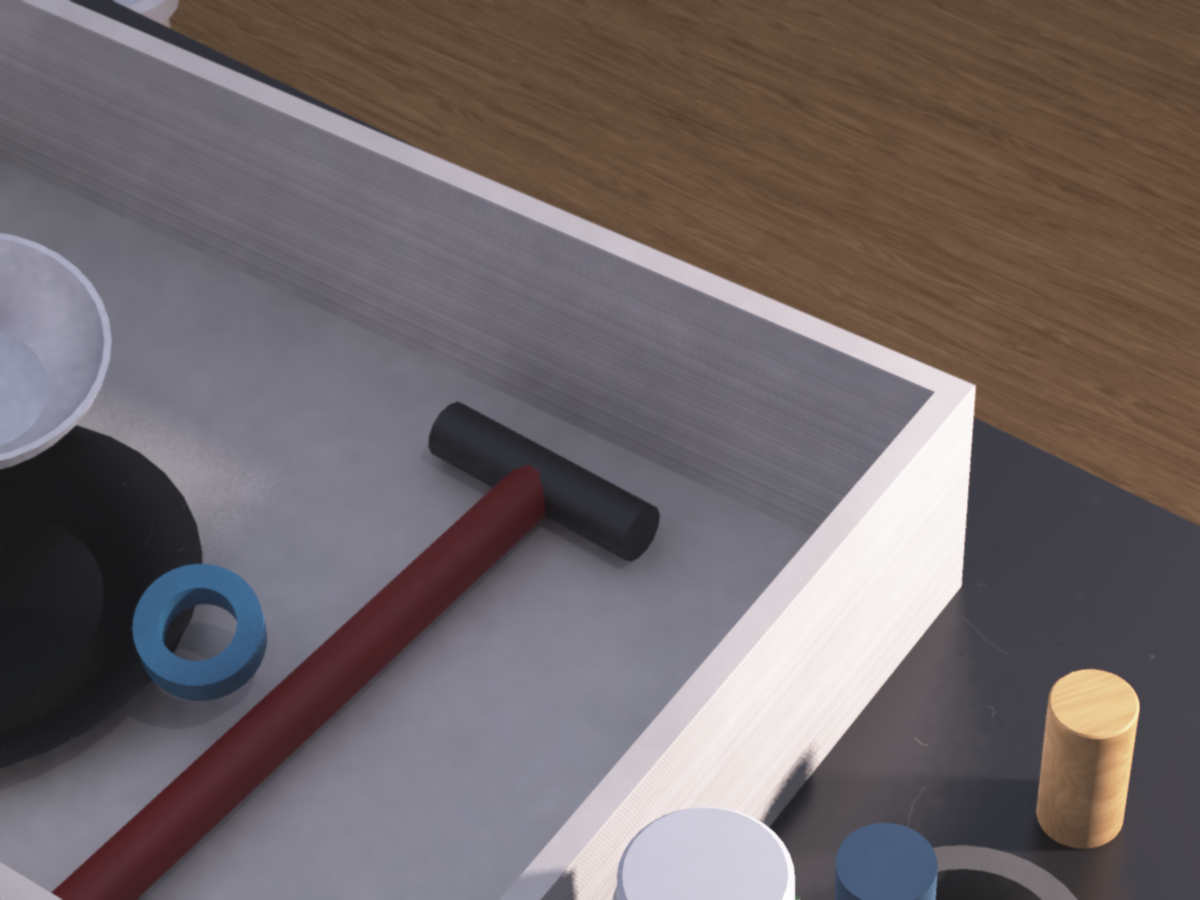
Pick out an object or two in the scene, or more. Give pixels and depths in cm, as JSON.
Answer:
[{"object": "hammer", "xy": [371, 638], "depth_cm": 118.2}]

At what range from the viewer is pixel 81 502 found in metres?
1.265

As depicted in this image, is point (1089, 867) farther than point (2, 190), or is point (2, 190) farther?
point (2, 190)

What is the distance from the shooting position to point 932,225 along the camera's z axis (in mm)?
2787

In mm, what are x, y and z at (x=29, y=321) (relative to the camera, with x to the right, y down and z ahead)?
(-246, -55, 1226)

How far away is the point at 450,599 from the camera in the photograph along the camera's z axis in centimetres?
120.9

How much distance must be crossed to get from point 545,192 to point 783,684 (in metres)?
1.798

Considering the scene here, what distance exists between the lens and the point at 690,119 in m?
2.919

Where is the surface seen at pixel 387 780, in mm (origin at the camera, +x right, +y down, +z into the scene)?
(-86, 134, 1159)

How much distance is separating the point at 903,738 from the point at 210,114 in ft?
1.428

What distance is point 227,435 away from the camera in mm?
1303

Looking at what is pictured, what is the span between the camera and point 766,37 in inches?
118.52

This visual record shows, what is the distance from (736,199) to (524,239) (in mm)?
1610

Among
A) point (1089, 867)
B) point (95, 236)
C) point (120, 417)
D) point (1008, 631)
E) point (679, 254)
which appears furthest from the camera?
point (679, 254)

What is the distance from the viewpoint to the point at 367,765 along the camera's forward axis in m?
1.165

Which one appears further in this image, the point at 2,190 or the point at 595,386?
the point at 2,190

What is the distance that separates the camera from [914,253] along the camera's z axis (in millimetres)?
2760

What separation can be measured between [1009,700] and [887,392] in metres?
0.140
